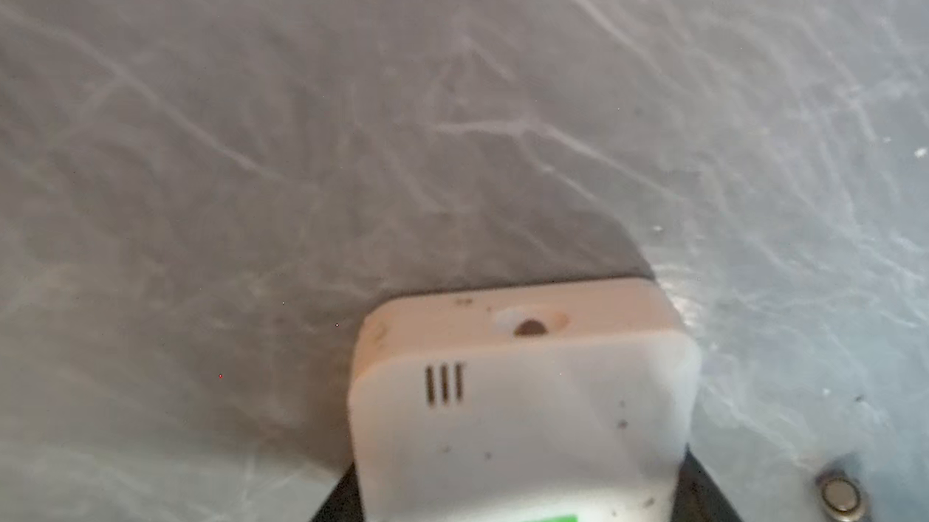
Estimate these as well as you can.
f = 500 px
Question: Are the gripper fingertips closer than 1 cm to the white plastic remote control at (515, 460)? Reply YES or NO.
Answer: NO

